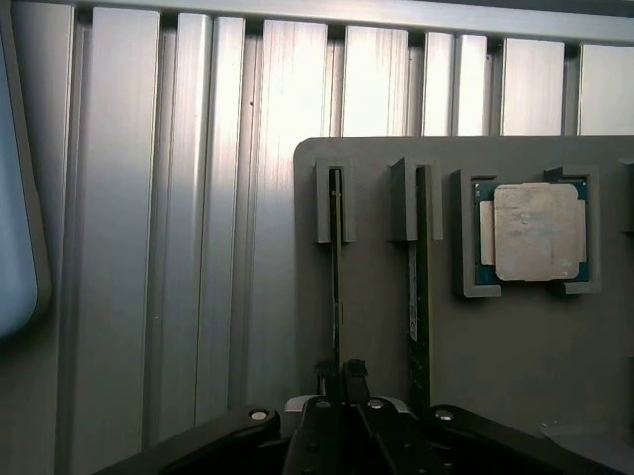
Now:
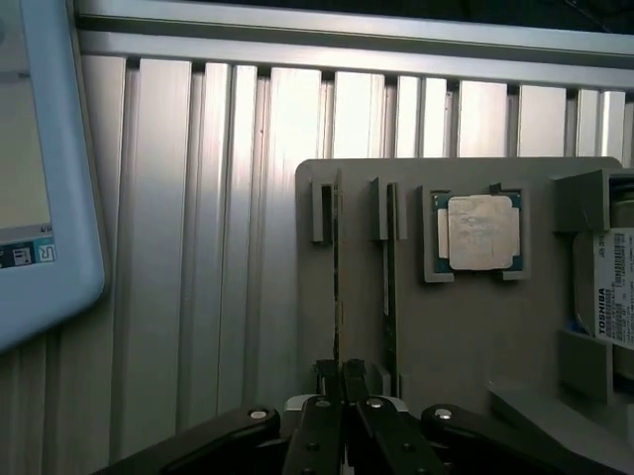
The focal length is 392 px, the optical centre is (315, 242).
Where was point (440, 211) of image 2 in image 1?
[483, 203]
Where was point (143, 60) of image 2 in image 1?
[97, 10]
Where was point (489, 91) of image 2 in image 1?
[542, 51]
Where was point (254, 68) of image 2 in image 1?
[241, 21]
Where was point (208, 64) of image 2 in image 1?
[182, 15]
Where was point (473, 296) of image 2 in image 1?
[523, 314]
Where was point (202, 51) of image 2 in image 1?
[174, 1]
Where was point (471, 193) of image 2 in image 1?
[523, 180]
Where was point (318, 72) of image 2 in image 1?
[324, 27]
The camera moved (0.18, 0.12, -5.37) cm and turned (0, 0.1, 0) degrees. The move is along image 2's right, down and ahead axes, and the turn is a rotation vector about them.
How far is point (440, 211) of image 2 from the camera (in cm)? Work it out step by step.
Same point in image 1: (483, 203)
Lens distortion: small
With the camera's turn undone = (483, 203) rotated by (0, -0.1, 0) degrees = (482, 203)
Parallax in x = 482 - 440 = 42 px
Pixels from centre = 482 - 315 = 167 px
Depth = (focal length * move right - pixels from centre * move ahead) / parallax = (392 * 0.18 - 167 * (-5.37)) / 42 = (70.56 - (-896.79)) / 42 = 967.35 / 42 = 23.0 cm
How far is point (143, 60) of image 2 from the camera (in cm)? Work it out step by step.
Same point in image 1: (97, 10)
Lens distortion: small
With the camera's turn undone = (97, 10) rotated by (0, -0.1, 0) degrees = (96, 10)
Parallax in y = 10 - 60 = -50 px
Pixels from centre = 10 - 242 = -232 px
Depth = (focal length * move down - pixels from centre * move ahead) / parallax = (392 * 0.12 - (-232) * (-5.37)) / (-50) = (47.04 - 1245.84) / (-50) = -1198.8 / (-50) = 24.0 cm
